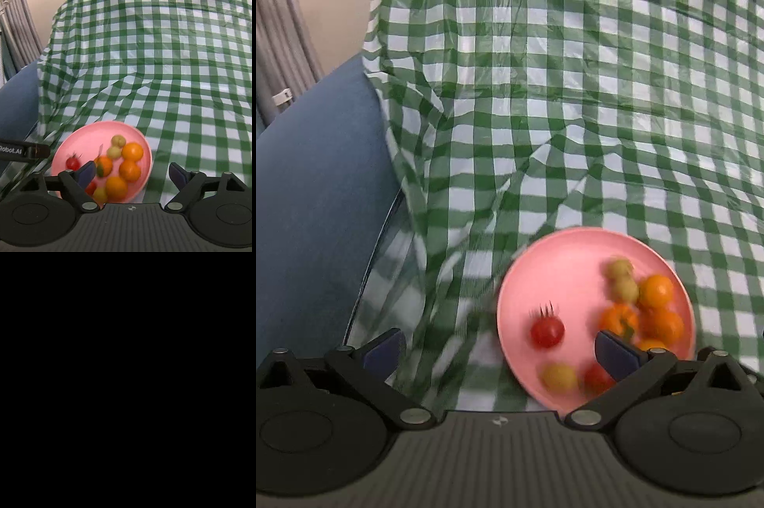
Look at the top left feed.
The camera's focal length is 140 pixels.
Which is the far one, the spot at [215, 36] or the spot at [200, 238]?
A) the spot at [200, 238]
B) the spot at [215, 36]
B
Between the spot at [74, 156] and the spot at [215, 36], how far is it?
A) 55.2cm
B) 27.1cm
A
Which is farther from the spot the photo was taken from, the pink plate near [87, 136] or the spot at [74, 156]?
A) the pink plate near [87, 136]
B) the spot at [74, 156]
A
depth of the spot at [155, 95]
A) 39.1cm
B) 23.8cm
A
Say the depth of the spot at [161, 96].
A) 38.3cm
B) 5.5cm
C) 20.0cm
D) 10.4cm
A
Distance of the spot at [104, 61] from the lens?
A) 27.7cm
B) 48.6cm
B
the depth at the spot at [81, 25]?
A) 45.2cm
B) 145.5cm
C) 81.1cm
A
